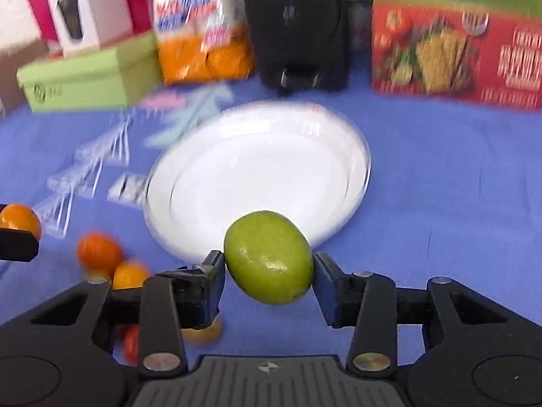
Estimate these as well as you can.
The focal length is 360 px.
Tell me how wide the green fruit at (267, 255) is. I'd estimate 3.1 cm.
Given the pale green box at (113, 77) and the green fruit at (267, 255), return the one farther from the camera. It would be the pale green box.
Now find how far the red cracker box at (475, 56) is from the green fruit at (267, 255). Around 35.3 cm, point to point.
